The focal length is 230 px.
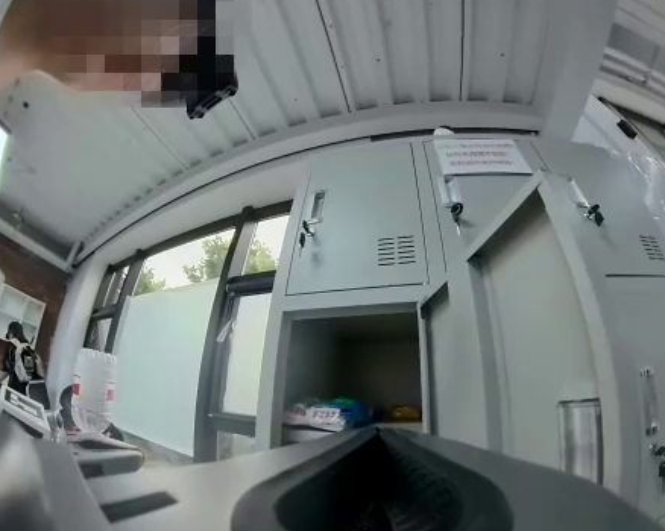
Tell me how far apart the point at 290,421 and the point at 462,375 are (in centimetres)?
31.8

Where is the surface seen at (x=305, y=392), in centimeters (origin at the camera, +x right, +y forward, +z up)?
(-6.3, 43.1, -25.6)

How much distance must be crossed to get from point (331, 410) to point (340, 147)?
4.908ft

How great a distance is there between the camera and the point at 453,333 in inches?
8.43

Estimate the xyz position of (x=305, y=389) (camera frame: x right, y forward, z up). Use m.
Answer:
(-0.063, 0.432, -0.250)

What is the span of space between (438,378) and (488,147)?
1.797 feet

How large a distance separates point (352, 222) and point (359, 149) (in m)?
0.262

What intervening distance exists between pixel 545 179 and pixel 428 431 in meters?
0.300

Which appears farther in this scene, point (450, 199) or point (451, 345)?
point (450, 199)

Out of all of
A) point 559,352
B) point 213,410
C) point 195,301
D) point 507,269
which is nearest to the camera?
point 559,352

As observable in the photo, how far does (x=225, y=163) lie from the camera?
5.450ft

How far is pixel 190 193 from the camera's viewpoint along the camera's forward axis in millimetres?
1880

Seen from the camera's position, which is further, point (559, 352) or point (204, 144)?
point (204, 144)

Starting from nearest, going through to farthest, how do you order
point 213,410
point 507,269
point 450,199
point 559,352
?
point 559,352
point 507,269
point 450,199
point 213,410

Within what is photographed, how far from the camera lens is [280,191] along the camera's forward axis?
1.741m

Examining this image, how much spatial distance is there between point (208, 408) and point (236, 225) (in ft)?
4.388

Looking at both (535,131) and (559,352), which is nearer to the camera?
(559,352)

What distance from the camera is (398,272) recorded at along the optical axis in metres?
0.369

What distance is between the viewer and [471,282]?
19.4 cm

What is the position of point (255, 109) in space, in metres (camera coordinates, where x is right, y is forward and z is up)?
(-0.559, 1.507, 1.079)

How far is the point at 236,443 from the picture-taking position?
38.16 inches

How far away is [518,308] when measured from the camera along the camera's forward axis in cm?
14.0

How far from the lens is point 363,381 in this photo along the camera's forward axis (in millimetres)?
659
